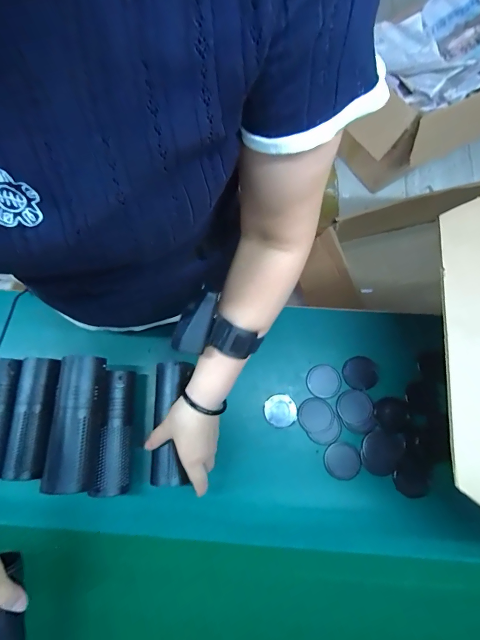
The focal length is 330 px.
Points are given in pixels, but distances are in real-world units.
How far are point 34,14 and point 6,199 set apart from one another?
9.5 centimetres

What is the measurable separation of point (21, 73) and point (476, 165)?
5.648 feet

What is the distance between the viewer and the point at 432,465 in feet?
1.531

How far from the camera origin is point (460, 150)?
1.419m

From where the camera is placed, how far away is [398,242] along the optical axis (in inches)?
43.65

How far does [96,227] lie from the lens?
0.204 metres

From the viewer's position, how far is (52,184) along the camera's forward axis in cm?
18.4

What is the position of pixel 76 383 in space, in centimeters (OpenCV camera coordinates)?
(-20.6, 8.0, 41.4)

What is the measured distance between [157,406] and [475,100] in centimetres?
140.9

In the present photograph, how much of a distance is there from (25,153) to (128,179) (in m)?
0.052

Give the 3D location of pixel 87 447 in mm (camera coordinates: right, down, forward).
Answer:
(-190, 159, 410)

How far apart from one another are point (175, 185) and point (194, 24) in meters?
0.074

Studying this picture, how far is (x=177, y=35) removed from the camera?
15.0 centimetres

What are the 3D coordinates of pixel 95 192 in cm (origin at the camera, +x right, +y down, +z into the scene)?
(-8.3, -7.3, 18.8)

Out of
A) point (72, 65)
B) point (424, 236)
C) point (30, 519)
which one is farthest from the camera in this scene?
point (424, 236)

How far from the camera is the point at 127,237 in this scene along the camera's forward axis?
0.698 feet

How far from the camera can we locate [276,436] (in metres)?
0.490

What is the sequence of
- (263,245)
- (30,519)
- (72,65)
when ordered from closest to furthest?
(72,65), (263,245), (30,519)

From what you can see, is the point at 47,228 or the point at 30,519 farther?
the point at 30,519

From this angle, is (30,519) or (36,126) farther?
(30,519)

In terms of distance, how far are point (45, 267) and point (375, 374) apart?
452mm

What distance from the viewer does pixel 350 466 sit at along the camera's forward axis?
0.478 metres

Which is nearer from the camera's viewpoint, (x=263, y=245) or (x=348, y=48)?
(x=348, y=48)
